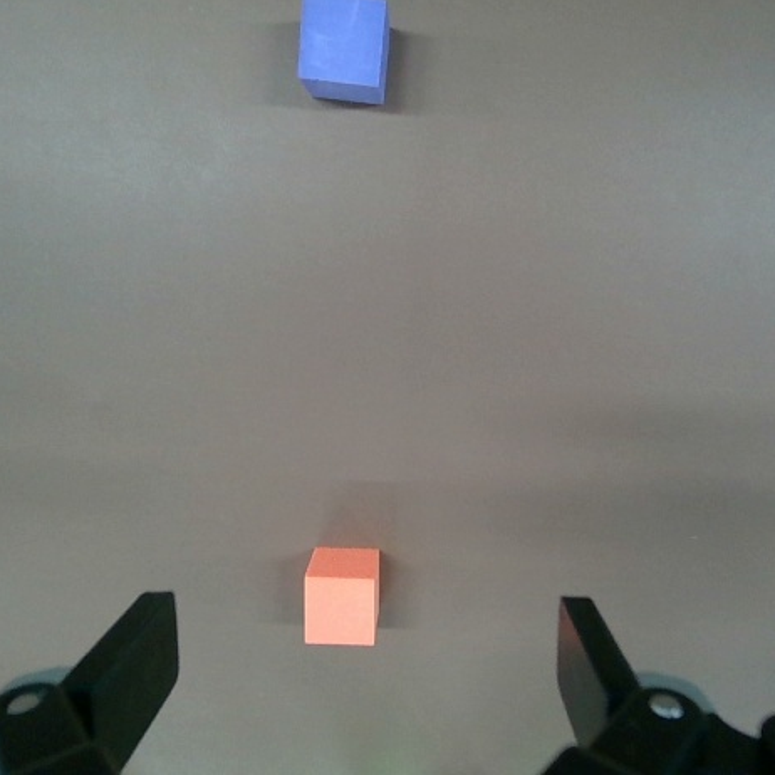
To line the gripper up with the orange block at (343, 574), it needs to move 1.9 inches left.
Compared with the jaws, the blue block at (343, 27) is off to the left.
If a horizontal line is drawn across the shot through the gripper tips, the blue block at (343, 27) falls above it.
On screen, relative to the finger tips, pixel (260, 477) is higher.
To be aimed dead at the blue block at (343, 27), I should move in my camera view up.
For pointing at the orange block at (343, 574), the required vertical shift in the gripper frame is down.
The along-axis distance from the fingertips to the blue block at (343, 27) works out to 13.1 inches.
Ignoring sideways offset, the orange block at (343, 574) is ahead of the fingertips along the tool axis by 14.6 inches.
